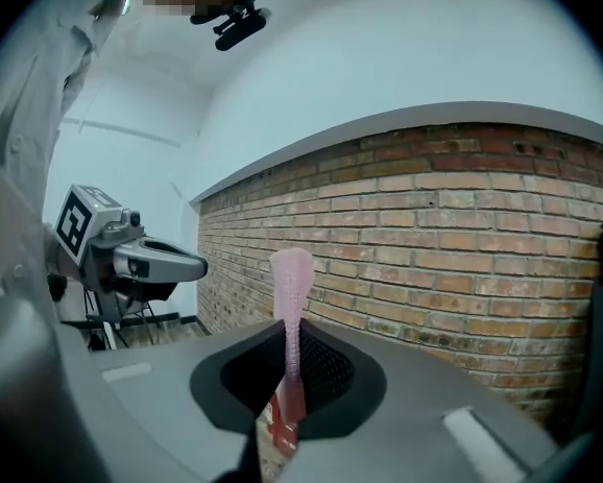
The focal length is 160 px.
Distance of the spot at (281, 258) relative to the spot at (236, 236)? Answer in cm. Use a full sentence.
In the real scene, the spot at (236, 236) and the spot at (281, 258) are separated by 102.7 cm, point to point.
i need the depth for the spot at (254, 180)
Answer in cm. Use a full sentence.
Measured from the camera, the spot at (254, 180) is 94.9 cm away.
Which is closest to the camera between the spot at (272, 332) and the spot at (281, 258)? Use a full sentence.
Looking at the spot at (272, 332) and the spot at (281, 258), what sits nearer the lens is the spot at (272, 332).
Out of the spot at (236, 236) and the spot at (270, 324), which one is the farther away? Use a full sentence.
Looking at the spot at (236, 236) and the spot at (270, 324), the one further back is the spot at (236, 236).
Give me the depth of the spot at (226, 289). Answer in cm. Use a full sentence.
The distance between the lens and the spot at (226, 289) is 109.5 cm.
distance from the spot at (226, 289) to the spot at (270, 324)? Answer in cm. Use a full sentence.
The distance from the spot at (226, 289) to the spot at (270, 324) is 118.4 cm.
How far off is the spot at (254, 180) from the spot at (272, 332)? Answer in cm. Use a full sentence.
The Euclidean distance from the spot at (272, 332) to the spot at (254, 180) measures 101.4 cm.
